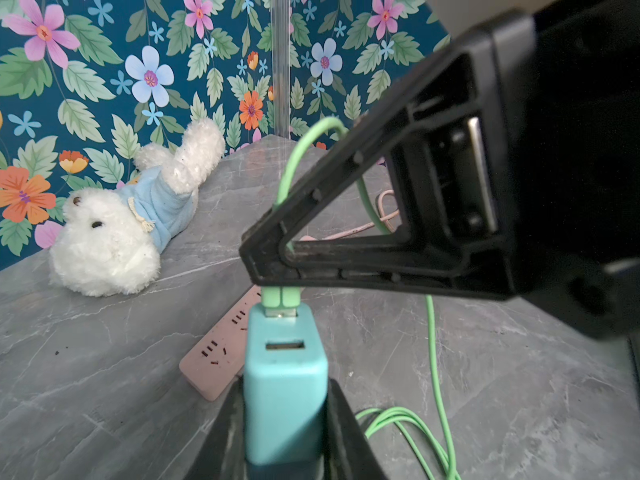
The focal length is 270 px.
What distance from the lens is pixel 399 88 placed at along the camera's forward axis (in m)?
0.072

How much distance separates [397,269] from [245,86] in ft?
2.224

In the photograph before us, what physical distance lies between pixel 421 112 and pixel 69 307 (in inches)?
16.82

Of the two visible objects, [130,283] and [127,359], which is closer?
[127,359]

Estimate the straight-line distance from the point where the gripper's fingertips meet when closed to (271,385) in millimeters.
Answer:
30

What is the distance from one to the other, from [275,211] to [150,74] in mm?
531

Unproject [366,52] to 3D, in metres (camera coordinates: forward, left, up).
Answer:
(0.588, -0.095, 0.375)

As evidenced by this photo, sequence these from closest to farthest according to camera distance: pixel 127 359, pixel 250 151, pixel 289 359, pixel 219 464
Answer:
pixel 219 464 < pixel 289 359 < pixel 127 359 < pixel 250 151

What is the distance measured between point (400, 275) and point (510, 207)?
0.111 ft

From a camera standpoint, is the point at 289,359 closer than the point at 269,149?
Yes

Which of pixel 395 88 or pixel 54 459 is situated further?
pixel 54 459

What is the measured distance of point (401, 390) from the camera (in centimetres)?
27.8

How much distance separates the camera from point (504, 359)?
0.313 meters

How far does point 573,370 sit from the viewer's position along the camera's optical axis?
1.022 feet

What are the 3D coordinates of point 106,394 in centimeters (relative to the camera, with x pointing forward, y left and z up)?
(24.1, 21.1, -14.3)

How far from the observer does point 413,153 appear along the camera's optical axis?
3.17 inches

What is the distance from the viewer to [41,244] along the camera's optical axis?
15.11 inches

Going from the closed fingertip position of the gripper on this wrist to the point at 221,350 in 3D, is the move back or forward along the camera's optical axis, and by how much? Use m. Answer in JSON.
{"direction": "forward", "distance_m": 0.165}

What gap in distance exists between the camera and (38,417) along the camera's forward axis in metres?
0.220

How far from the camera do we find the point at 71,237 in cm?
27.2

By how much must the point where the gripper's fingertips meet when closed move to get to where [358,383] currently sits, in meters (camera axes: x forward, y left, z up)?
(0.184, -0.048, -0.086)

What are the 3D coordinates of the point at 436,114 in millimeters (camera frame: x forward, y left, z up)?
(73, -29, 30)

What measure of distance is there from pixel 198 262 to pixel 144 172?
0.465ft

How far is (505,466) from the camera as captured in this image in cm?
24.1

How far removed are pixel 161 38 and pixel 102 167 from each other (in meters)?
0.236

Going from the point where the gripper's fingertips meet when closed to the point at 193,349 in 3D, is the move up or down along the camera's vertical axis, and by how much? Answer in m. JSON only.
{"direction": "down", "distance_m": 0.053}

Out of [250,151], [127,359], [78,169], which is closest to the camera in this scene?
[127,359]
